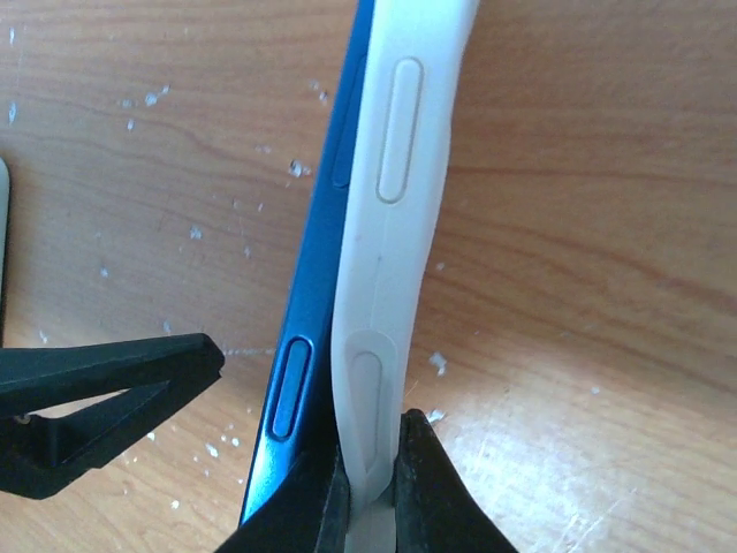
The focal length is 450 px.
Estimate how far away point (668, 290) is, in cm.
10.6
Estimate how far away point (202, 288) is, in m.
0.182
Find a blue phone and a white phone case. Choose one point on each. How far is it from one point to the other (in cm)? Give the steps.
Blue phone: pixel (297, 419), depth ~ 7.6 cm
White phone case: pixel (418, 35), depth ~ 5.8 cm
Offset across the image ~ 5.9 cm
Depth offset = 7.6 - 5.8 = 1.8 cm
Distance = sqrt(offset across the image**2 + depth offset**2) = sqrt(5.9**2 + 1.8**2) = 6.2 cm
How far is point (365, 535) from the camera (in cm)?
7.6
